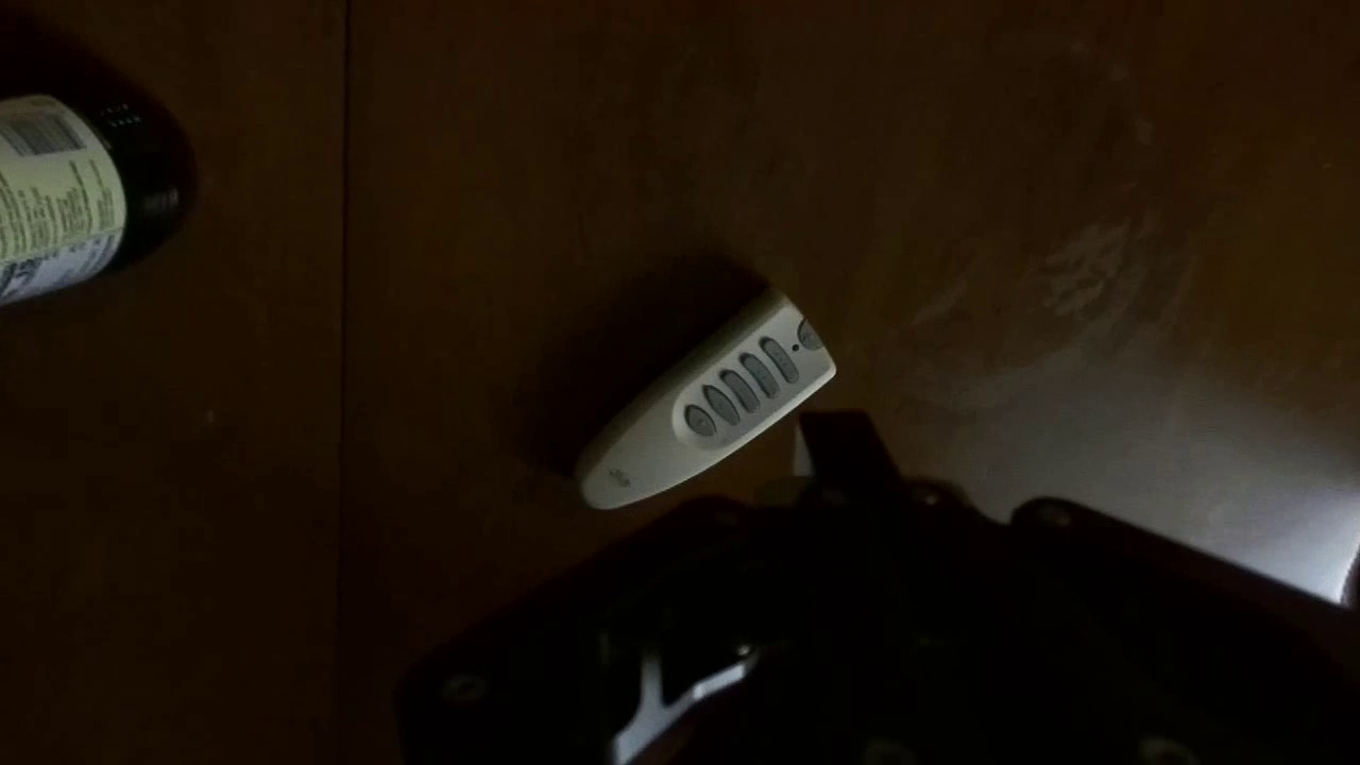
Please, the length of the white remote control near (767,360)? 0.137 m
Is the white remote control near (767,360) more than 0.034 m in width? Yes
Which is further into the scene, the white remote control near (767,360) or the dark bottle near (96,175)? The white remote control
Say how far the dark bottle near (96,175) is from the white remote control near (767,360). 0.254 m
